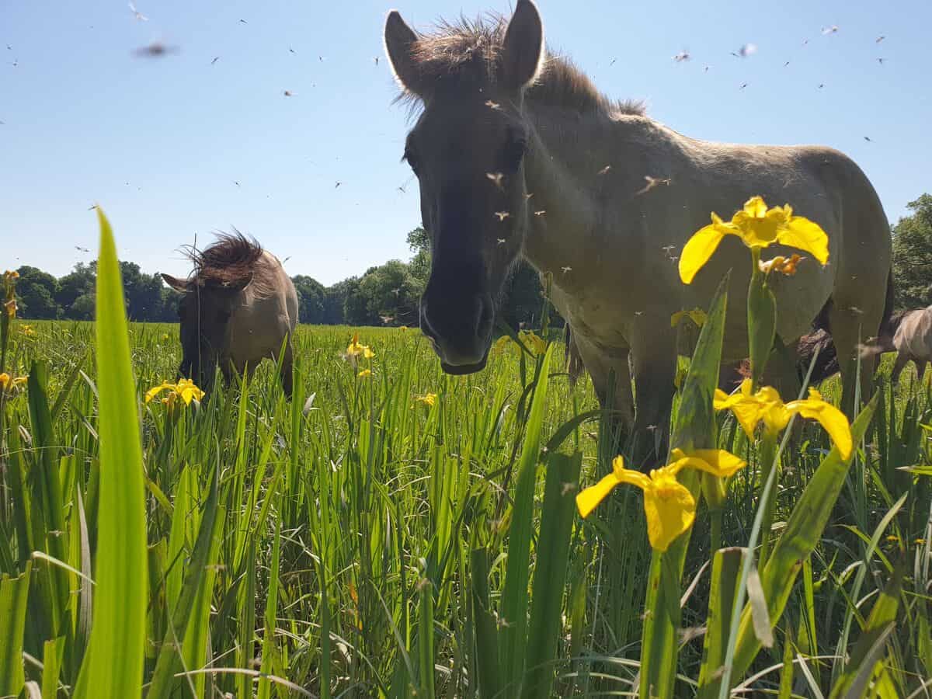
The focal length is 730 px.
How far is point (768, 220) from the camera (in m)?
0.431
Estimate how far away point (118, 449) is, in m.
0.354
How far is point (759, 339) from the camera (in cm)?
42.1
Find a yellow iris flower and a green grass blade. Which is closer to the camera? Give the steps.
Yellow iris flower: at (662, 490), depth: about 39.0 cm
Green grass blade: at (523, 535), depth: about 48.7 cm
Comparison: 39.0 < 48.7
Answer: yellow iris flower
